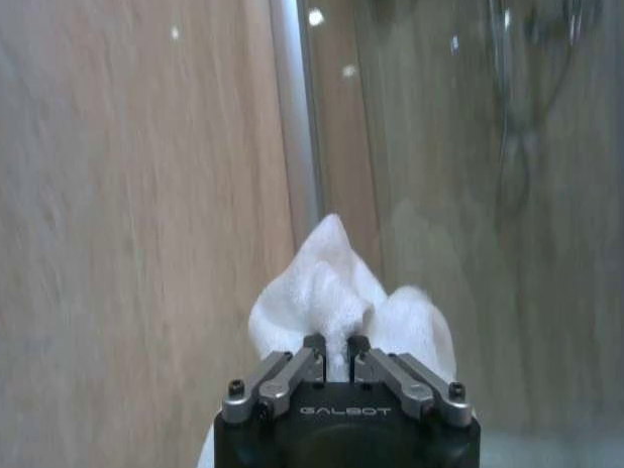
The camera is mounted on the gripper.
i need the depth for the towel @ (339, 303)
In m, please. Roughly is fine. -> 0.21 m
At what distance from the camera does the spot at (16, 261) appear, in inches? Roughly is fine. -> 7 in
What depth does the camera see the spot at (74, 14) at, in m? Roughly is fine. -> 0.22 m
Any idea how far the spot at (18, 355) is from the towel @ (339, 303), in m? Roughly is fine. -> 0.18 m
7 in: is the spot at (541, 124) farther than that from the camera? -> yes
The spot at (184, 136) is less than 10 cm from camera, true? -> no
